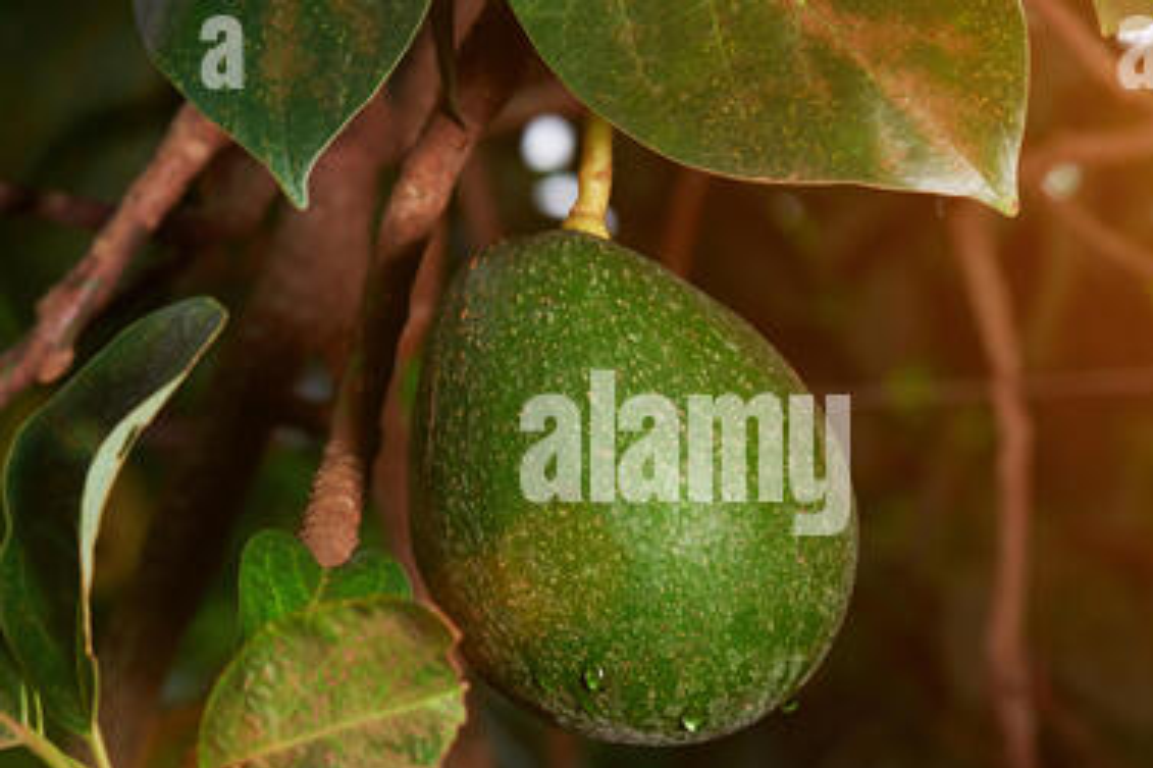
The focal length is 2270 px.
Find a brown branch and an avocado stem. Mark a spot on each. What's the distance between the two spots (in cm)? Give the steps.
Brown branch: pixel (1010, 552), depth: about 69.9 cm
Avocado stem: pixel (594, 178), depth: about 48.4 cm
Difference across the image: about 14.7 cm
Depth difference = 69.9 - 48.4 = 21.5 cm
Distance = sqrt(difference across the image^2 + depth difference^2) = sqrt(14.7^2 + 21.5^2) = 26.0 cm
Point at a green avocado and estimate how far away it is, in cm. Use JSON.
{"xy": [619, 494], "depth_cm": 42.6}
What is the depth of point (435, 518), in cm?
43.5
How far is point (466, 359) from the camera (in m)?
0.444
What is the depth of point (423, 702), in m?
0.373
